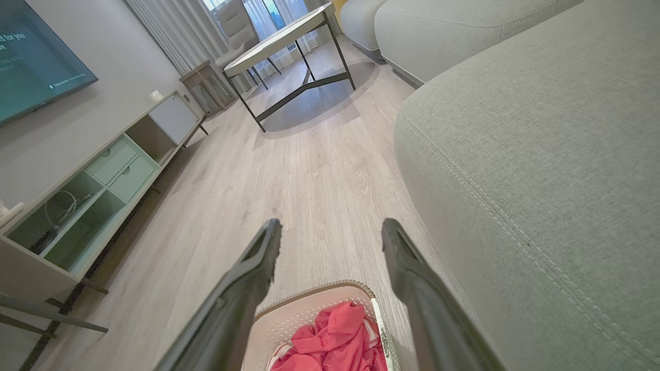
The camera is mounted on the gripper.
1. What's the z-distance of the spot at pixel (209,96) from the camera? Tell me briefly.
Depth: 3.62 metres.
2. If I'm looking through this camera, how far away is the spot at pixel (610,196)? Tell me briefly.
I'd estimate 0.19 metres.
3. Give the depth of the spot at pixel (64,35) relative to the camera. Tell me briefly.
Somewhere near 2.19 metres.
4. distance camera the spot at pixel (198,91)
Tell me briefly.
Estimated at 3.57 metres.
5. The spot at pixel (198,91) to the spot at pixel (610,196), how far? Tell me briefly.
Just about 4.17 metres.
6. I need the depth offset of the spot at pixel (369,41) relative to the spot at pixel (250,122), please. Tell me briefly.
That's about -0.63 metres.
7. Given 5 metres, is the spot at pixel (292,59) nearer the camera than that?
Yes
